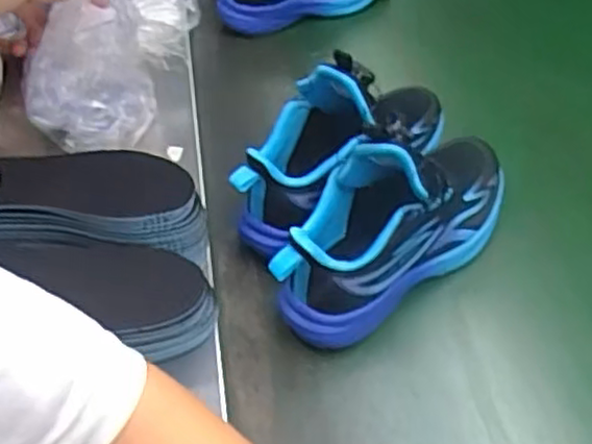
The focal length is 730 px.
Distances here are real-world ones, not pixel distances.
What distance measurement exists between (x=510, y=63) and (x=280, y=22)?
0.29 meters

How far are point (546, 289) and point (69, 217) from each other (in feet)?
1.36

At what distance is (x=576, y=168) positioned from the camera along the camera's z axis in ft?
2.43

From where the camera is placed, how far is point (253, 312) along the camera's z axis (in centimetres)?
64.0

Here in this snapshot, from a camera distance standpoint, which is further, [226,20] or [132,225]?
[226,20]

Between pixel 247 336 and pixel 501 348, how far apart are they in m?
0.21

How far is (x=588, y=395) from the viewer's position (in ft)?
1.91

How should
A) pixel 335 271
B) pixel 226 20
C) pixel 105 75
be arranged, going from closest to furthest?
pixel 335 271
pixel 105 75
pixel 226 20

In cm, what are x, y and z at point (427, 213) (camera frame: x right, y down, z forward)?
(10.7, -0.7, 59.8)

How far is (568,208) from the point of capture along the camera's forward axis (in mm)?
708

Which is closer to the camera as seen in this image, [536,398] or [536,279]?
[536,398]

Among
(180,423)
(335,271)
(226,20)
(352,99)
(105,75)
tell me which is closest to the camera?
(180,423)

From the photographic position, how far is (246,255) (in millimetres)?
678

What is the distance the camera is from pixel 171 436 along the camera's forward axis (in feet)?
1.10

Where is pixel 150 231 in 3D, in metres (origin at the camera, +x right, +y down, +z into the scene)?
(-0.118, 0.008, 0.592)

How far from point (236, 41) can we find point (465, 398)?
20.98 inches

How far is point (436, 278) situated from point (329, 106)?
0.18 meters

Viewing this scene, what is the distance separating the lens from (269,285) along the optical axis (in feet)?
2.17

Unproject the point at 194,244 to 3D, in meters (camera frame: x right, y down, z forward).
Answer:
(-0.086, 0.019, 0.618)

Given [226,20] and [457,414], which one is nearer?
[457,414]

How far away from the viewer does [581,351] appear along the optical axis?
1.988 feet

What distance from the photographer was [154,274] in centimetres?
58.6

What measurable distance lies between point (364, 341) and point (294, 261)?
11.4 cm
